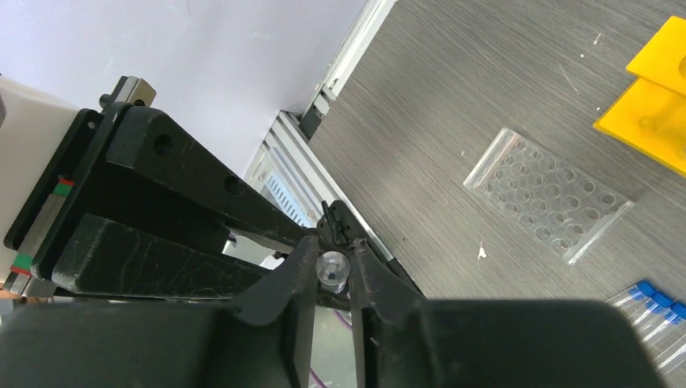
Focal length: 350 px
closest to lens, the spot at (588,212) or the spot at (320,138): the spot at (588,212)
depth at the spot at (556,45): 35.6cm
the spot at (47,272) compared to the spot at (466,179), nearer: the spot at (47,272)
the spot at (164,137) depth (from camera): 11.8cm
